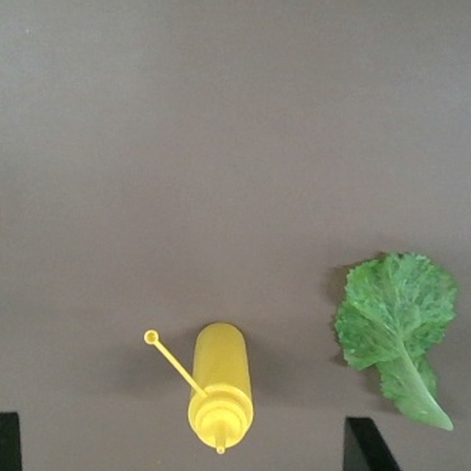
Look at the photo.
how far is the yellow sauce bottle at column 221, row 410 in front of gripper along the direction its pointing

215 millimeters

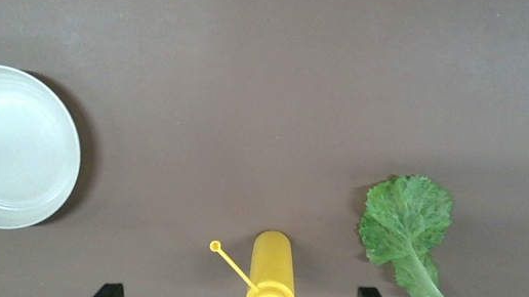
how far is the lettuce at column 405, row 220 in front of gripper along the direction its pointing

310 millimeters

